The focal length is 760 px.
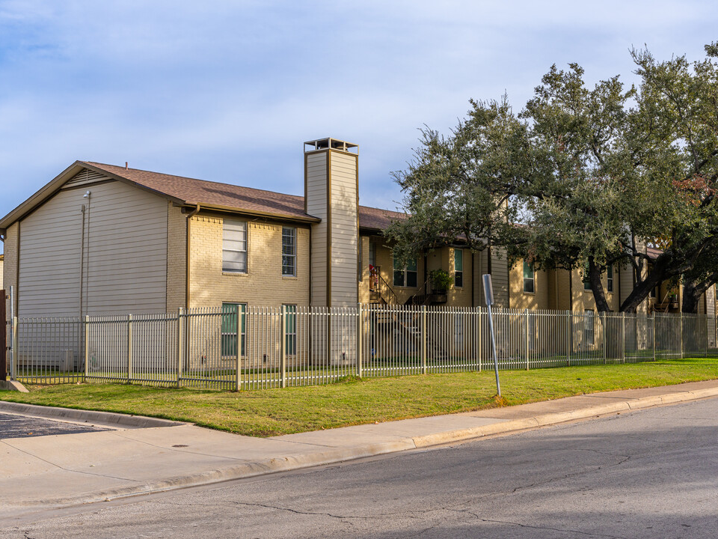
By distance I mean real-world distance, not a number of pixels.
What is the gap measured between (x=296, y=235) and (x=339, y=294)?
2.68 metres

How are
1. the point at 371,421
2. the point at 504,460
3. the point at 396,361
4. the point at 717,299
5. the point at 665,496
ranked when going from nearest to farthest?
the point at 665,496
the point at 504,460
the point at 371,421
the point at 396,361
the point at 717,299

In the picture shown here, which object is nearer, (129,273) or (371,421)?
(371,421)

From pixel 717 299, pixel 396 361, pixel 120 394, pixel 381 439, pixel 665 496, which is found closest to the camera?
pixel 665 496

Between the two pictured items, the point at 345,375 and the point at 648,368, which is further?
the point at 648,368

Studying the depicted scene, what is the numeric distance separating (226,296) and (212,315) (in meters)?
8.06

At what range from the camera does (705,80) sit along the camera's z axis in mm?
30118

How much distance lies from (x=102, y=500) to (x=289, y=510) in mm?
2350

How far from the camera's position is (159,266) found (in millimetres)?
25057

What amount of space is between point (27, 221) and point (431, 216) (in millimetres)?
15839

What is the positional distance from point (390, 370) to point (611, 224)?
39.3 feet

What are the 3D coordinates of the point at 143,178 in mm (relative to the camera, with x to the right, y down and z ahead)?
(-7543, -3188, 26818)

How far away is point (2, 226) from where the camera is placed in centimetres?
3045

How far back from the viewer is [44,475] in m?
9.54

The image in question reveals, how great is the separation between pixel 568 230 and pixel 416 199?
671 centimetres

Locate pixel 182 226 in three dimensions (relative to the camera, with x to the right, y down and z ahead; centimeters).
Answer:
(-567, -139, 2461)

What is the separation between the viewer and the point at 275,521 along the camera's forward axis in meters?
6.84

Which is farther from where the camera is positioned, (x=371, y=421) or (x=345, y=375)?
(x=345, y=375)

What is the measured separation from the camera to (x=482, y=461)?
984 centimetres

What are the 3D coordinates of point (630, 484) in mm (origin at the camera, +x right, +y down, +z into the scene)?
(2845, 2250, 7942)

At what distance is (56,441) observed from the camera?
11.8 metres

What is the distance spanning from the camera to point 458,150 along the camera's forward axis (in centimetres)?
3224

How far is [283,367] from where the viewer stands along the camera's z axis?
707 inches
